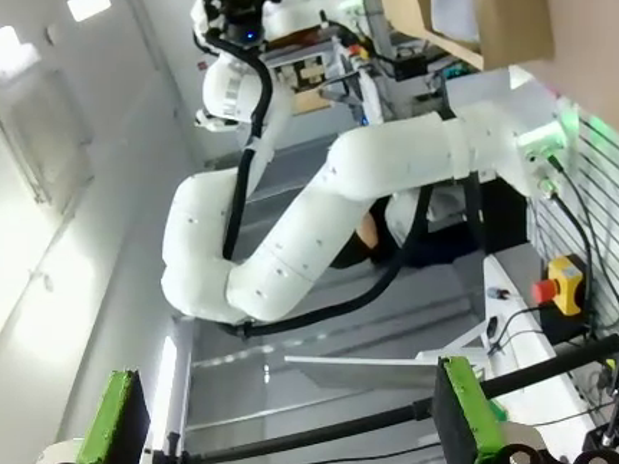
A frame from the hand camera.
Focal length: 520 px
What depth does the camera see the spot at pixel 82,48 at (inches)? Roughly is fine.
139 in.
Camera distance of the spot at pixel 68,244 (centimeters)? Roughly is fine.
275 cm.
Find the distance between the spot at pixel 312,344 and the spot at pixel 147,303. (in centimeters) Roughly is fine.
122 cm.
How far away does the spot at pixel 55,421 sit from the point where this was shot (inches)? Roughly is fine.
86 in.
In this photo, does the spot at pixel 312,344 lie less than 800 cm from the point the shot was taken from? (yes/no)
Yes.
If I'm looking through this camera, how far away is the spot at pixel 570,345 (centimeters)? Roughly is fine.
87 cm.
